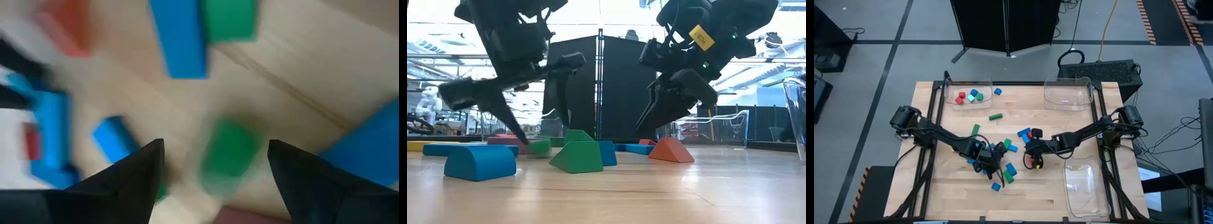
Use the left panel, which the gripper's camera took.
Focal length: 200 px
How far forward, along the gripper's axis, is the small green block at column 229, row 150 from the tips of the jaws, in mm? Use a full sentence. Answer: In the gripper's forward direction, the gap from the tips to the small green block at column 229, row 150 measures 8 millimetres.
